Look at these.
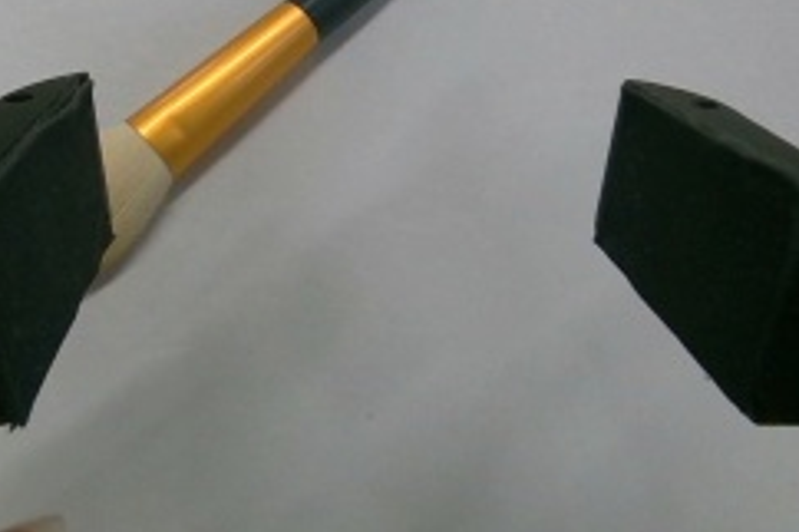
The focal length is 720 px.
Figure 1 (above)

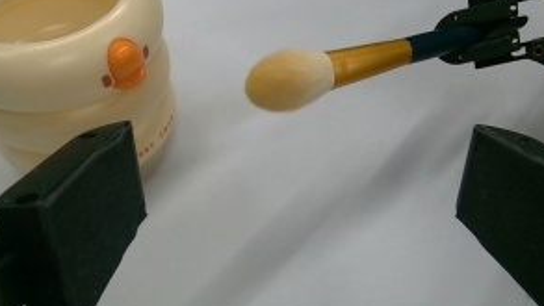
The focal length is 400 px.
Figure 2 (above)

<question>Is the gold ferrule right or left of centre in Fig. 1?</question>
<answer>Left.</answer>
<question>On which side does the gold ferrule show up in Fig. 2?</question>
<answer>Right.</answer>
